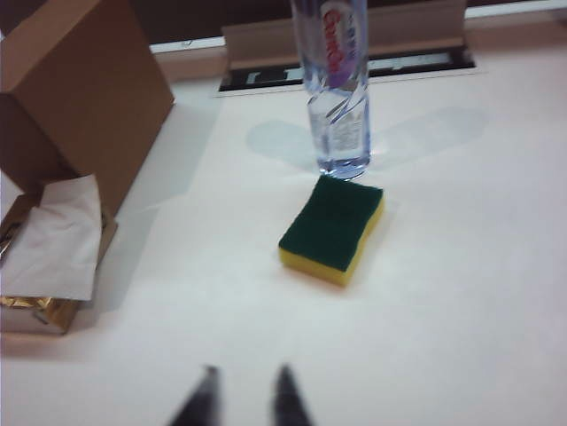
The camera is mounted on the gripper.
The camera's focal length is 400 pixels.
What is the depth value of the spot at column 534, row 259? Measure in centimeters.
35.7 cm
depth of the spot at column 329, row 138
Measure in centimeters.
41.9 cm
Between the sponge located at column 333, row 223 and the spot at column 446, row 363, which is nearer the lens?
The spot at column 446, row 363
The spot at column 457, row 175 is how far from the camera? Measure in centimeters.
43.5 cm
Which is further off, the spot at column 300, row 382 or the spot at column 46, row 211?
The spot at column 46, row 211
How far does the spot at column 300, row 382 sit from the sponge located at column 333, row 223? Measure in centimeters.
14.5 cm
